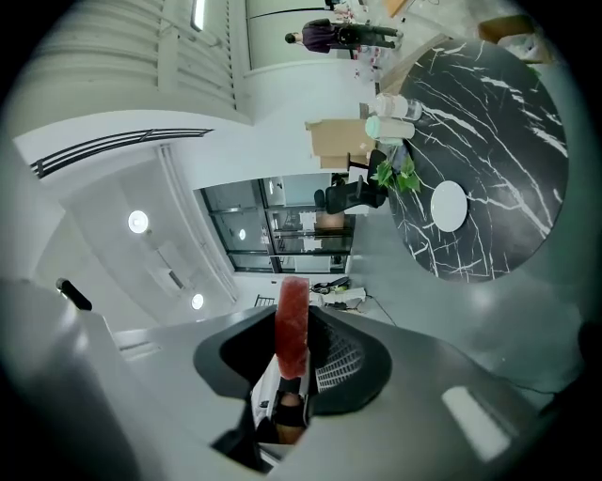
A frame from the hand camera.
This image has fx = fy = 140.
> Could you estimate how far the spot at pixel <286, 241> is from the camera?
~458.4 cm
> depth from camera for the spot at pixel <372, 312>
~249.4 cm
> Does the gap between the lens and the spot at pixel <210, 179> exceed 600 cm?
no
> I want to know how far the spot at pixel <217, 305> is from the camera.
~534.8 cm
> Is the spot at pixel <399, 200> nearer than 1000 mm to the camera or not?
yes
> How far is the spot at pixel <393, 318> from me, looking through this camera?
~165.8 cm
